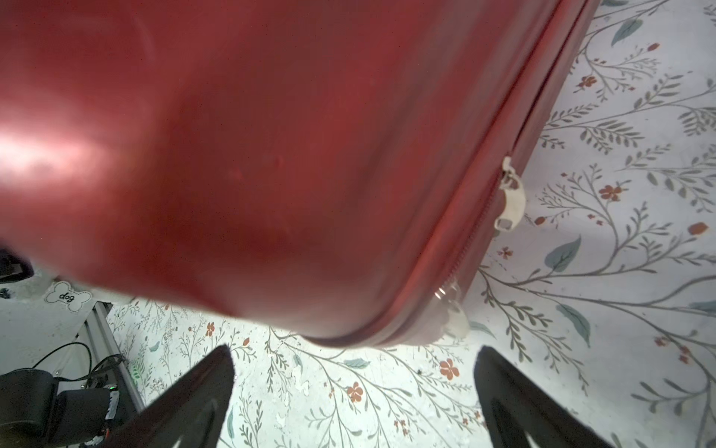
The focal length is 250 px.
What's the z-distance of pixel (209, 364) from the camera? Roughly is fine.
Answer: 0.08 meters.
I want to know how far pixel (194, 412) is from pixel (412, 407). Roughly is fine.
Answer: 0.19 meters.
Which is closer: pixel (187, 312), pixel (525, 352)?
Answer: Pixel (525, 352).
